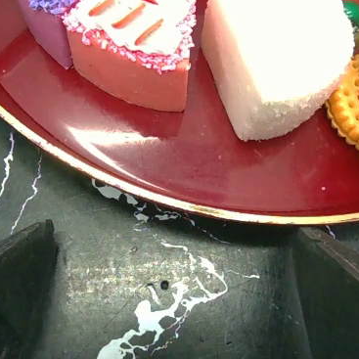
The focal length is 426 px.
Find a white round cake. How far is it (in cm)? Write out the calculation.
Pixel: (275, 42)
Edges: (211, 70), (347, 19)
Apparent size = sqrt((347 - 211)^2 + (70 - 19)^2) = 145 px
Real size: about 5.4 cm
Depth = focal length * real size / apparent size = 426 * 5.4 / 145 = 15.9 cm
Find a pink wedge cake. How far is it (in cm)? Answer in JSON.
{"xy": [133, 26], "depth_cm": 14.4}
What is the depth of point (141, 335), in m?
0.150
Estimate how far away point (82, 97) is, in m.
0.172
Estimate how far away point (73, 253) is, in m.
0.156
